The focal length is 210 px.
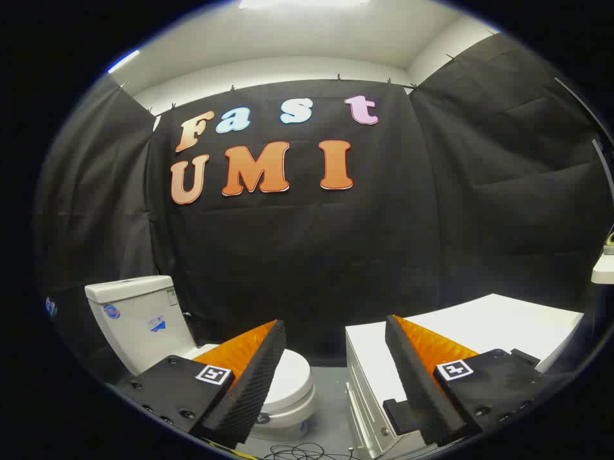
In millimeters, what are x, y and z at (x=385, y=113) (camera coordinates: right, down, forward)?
(545, -1003, 1206)

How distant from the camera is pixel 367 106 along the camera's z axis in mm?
1219

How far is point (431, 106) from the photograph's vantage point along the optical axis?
1.067 meters

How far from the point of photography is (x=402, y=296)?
3.704 ft

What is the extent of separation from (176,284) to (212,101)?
175.9 cm

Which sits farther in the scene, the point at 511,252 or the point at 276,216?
the point at 276,216

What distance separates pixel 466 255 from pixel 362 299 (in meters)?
0.725

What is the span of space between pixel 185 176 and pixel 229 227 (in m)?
0.628

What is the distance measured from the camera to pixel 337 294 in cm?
117.2

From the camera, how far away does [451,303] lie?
1.032m

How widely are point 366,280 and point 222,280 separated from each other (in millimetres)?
920

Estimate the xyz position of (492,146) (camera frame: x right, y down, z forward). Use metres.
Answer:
(1.023, -0.567, 0.698)

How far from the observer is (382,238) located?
1167 mm

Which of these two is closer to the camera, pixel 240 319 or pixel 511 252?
pixel 511 252

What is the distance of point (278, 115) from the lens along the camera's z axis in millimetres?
1257

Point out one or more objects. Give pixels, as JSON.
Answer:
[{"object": "toilet", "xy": [288, 396]}, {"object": "white cabinet", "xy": [495, 326]}]

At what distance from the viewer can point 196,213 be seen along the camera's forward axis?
50.65 inches
